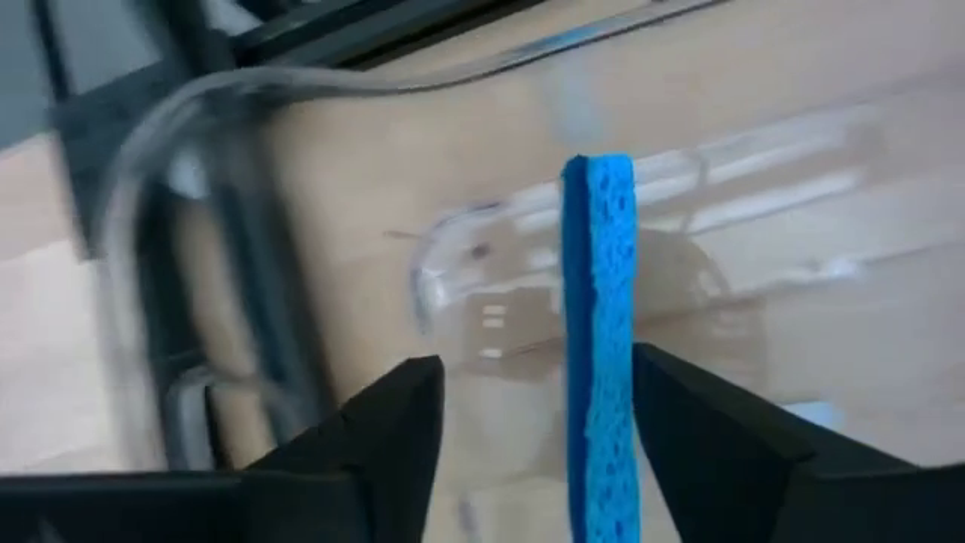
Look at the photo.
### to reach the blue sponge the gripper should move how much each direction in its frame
18 mm to the right, 24 mm down and 13 mm back to get there.

